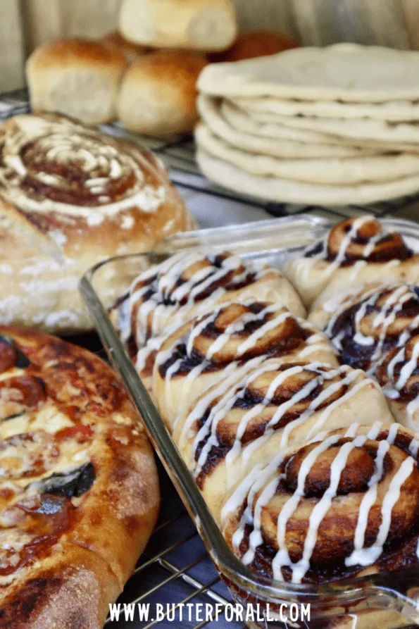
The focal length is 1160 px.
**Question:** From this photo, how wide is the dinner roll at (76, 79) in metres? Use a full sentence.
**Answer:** The dinner roll at (76, 79) measures 0.073m across.

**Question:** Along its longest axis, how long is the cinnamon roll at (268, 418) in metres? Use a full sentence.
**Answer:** Measured end to end, the cinnamon roll at (268, 418) is approximately 0.092m.

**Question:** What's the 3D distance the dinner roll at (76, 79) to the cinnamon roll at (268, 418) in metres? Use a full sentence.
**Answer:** As the crow flies, the dinner roll at (76, 79) to the cinnamon roll at (268, 418) is 0.454m.

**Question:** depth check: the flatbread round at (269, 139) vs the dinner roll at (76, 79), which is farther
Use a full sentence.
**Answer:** Of the flatbread round at (269, 139) and the dinner roll at (76, 79), the one with the larger depth is the dinner roll.

